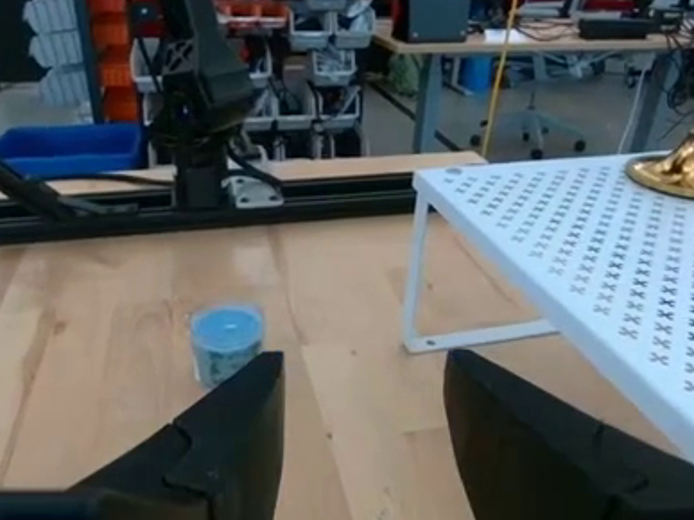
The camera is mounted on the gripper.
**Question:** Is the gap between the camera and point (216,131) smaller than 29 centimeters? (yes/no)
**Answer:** No.

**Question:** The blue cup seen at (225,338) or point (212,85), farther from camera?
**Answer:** Point (212,85).

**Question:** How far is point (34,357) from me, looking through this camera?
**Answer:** About 40.1 centimeters.

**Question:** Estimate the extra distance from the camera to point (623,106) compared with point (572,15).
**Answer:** About 112.0 centimeters.

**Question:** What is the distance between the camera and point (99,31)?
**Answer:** About 220.7 centimeters.

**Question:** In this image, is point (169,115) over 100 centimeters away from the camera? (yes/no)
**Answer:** No.

